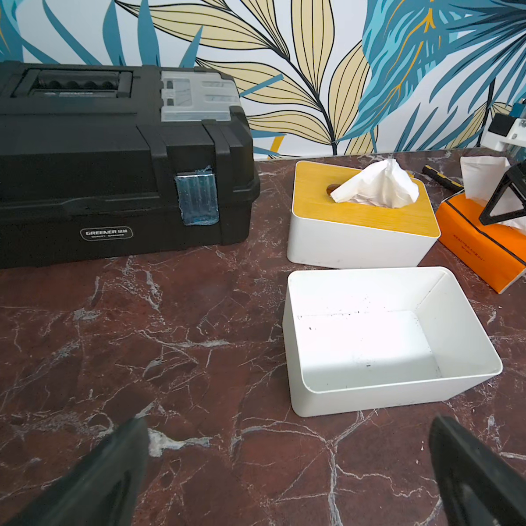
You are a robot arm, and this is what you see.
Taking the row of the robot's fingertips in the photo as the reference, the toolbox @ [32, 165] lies above it.
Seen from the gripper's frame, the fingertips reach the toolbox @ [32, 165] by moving 26.3 centimetres left, 3.4 centimetres up and 25.0 centimetres forward.
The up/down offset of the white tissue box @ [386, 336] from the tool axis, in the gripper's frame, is 18.5 centimetres down.
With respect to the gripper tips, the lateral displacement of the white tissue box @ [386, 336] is 13.8 centimetres right.
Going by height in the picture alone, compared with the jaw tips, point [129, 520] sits lower.
